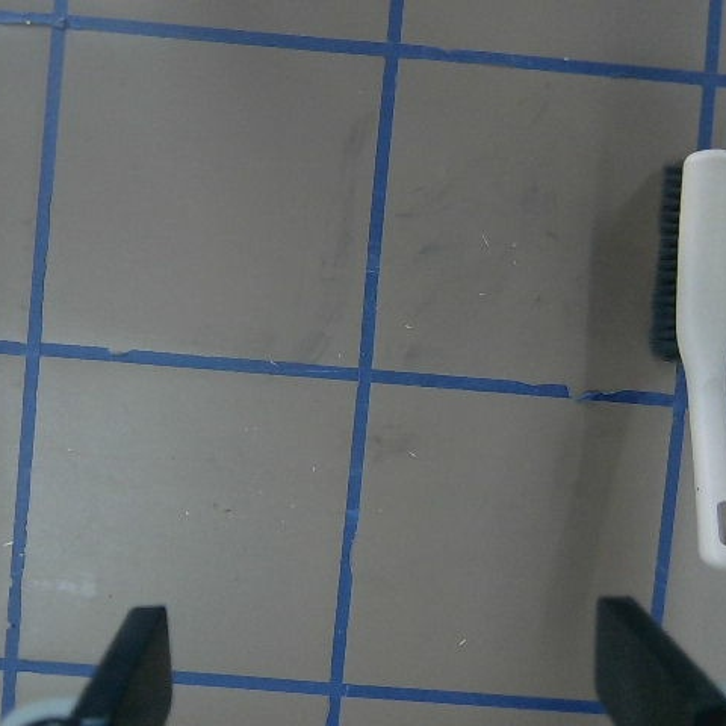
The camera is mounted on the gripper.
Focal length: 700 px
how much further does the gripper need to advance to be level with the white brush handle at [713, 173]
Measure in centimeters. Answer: 32.3 centimeters more.
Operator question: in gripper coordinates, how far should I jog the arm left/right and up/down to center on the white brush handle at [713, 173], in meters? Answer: You'd move 0.242 meters right and 0.153 meters up.
